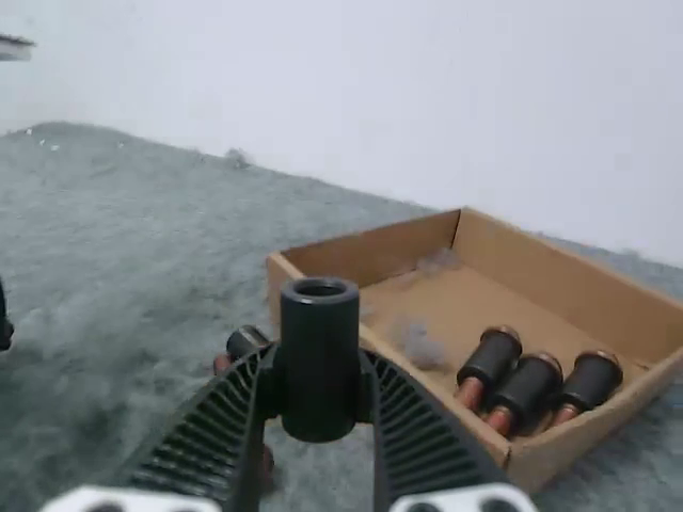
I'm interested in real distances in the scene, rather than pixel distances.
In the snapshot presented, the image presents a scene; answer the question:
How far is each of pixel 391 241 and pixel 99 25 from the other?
0.470 meters

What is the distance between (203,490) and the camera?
0.245ft

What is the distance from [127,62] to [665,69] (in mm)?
534

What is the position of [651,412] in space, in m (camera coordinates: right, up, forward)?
(0.142, -0.074, 0.229)

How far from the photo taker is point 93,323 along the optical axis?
25.7 centimetres

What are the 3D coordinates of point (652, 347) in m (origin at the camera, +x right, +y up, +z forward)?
(0.155, -0.047, 0.250)

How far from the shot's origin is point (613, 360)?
21.9cm

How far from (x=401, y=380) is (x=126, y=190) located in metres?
0.402

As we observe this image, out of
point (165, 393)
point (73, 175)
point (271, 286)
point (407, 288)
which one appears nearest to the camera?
point (165, 393)

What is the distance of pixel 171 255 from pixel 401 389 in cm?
27.0

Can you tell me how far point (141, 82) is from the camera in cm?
55.8

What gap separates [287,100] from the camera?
48.5 centimetres

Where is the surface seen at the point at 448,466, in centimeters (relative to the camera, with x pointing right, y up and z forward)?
(1.6, -3.5, 8.1)

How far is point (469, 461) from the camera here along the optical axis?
0.268 ft

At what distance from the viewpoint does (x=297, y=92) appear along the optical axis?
1.562 ft

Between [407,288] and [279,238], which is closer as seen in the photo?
[407,288]

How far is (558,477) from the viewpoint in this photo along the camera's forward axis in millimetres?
193

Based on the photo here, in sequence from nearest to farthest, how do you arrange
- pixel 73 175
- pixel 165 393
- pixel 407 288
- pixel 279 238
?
pixel 165 393, pixel 407 288, pixel 279 238, pixel 73 175

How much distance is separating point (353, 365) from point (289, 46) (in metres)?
0.419

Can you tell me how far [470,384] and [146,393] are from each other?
0.145 meters

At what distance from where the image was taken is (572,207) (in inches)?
15.95

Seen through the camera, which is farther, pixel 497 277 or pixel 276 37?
pixel 276 37

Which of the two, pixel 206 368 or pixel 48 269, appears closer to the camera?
pixel 206 368
